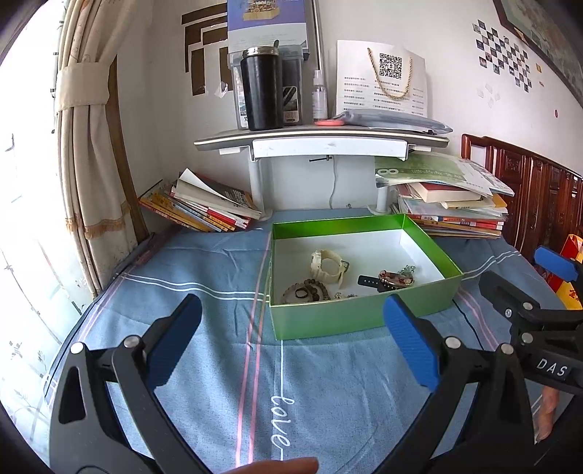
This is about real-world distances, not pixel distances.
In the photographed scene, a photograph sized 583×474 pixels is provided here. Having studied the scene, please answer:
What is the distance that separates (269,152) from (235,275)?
230 mm

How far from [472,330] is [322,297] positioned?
0.258 m

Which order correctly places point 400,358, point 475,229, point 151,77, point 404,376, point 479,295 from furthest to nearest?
point 151,77 → point 475,229 → point 479,295 → point 400,358 → point 404,376

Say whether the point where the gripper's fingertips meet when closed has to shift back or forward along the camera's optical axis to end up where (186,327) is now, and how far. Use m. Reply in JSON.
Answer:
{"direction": "back", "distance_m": 0.042}

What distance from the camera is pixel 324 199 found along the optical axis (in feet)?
2.213

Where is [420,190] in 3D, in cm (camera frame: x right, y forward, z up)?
(26.7, 40.5, 8.4)

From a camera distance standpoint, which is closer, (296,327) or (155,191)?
(296,327)

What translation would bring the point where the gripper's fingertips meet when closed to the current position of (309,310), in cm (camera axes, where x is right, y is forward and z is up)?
(2.1, 11.8, -5.7)

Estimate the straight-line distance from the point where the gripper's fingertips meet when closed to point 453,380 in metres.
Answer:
0.101

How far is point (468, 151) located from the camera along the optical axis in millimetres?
540

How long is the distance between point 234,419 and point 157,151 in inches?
27.26

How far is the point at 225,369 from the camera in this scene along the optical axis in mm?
236

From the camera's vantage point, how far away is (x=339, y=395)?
0.202 m

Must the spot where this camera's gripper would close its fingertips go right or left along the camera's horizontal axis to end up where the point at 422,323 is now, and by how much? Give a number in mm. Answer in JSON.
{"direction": "right", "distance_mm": 55}

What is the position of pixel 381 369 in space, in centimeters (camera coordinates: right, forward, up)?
(11.2, 22.4, -17.1)

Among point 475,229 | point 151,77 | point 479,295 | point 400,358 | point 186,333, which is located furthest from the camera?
point 151,77

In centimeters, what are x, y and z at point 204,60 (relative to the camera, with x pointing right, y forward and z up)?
(-24.8, 46.4, 48.5)

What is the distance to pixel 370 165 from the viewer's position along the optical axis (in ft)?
2.032

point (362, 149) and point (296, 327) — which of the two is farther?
point (362, 149)

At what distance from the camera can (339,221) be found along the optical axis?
0.422 meters

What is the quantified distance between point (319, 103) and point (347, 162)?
0.231 meters

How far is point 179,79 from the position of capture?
484mm

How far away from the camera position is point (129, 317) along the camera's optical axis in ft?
0.993

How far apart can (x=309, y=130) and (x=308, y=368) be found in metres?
0.331

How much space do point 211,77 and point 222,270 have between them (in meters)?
0.520

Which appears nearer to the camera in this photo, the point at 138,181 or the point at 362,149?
the point at 362,149

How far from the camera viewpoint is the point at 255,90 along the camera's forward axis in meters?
0.326
